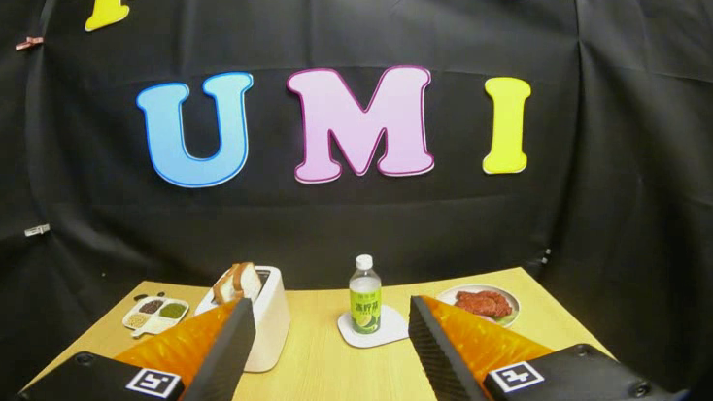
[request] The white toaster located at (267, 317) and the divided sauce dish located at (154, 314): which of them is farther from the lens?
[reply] the divided sauce dish
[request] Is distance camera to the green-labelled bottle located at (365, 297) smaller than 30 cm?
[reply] no
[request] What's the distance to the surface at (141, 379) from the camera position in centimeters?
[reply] 6.2 cm
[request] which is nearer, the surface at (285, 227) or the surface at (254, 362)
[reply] the surface at (254, 362)
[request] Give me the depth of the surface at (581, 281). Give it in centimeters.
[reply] 83.6 cm
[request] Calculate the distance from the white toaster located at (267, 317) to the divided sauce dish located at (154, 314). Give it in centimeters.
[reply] 37.3 cm
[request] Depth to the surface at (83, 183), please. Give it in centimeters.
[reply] 70.0 cm
